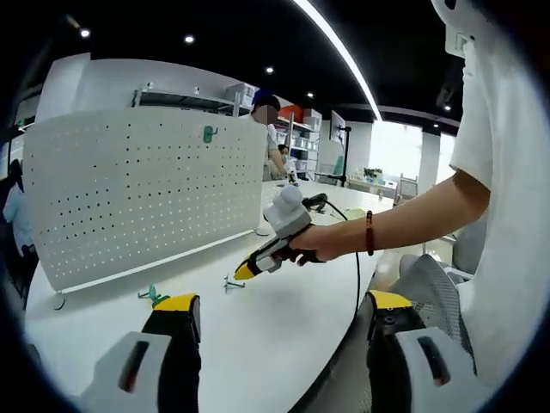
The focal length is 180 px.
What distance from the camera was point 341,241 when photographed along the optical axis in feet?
0.919

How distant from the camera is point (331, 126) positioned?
1.787 m

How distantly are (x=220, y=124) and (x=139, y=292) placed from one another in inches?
17.75

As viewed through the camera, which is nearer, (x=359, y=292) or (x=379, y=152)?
(x=359, y=292)

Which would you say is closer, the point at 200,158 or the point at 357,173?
the point at 200,158

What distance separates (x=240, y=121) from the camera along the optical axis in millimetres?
472

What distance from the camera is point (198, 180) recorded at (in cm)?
42.3

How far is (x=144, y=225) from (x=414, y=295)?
0.526m

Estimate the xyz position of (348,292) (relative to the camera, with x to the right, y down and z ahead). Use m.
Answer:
(0.155, 0.185, 0.357)

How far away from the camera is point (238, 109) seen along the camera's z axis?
2444 mm

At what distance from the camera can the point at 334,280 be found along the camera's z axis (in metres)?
0.400

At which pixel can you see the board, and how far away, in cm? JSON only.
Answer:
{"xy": [208, 133], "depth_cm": 40.6}

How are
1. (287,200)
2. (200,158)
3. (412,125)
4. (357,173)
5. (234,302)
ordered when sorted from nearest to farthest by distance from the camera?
(287,200) < (234,302) < (200,158) < (357,173) < (412,125)

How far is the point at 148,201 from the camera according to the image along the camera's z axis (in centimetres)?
32.9

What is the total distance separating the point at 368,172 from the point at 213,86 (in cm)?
354.9

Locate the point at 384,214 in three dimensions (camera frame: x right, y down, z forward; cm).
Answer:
(17.0, 0.7, 25.9)

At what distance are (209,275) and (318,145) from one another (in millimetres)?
4862

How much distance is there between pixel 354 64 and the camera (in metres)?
1.826
